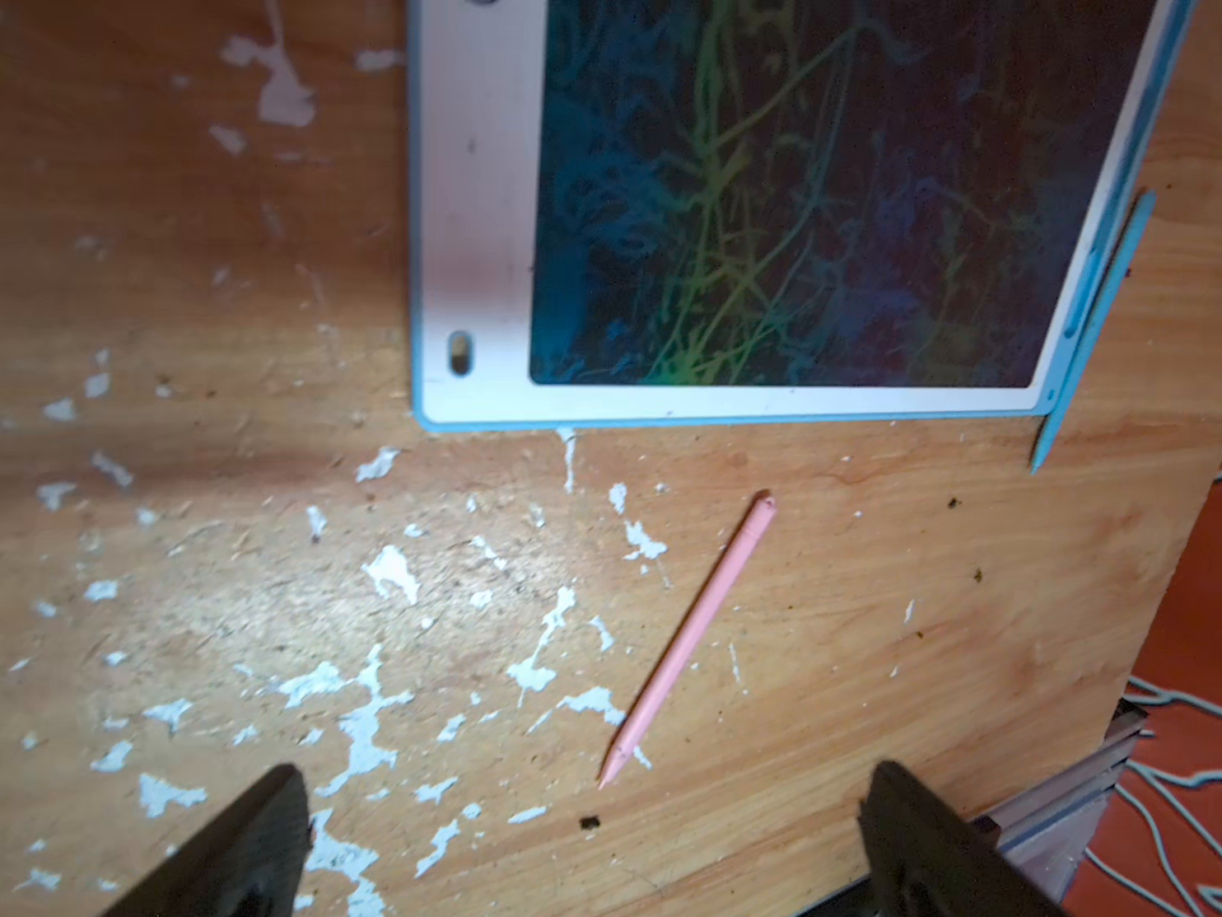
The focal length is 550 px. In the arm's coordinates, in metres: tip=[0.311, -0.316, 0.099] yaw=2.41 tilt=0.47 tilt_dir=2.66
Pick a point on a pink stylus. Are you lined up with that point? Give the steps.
Pink stylus: pixel (760, 516)
Spot straight below the gripper: (464, 576)
Gap right in the picture: about 0.105 m
Gap up in the picture: about 0.000 m
Picture right, in the arm's axes = (cos(yaw), sin(yaw)) = (cos(2.41), sin(2.41)) = (-0.744, 0.668)
Picture up, in the arm's axes = (-sin(yaw), cos(yaw)) = (-0.668, -0.744)
Move = gap right * picture right + gap up * picture up = 0.105 * (-0.744, 0.668) + 0.000 * (-0.668, -0.744) = (-0.078, 0.070) m
New position = tip + move = (0.311, -0.316) + (-0.078, 0.070) = (0.233, -0.246) m
Distance to move = sqrt((-0.078)^2 + 0.070^2) = 0.105 m
Lined up (within 0.02 m)? 0.105 >= 0.02, so no
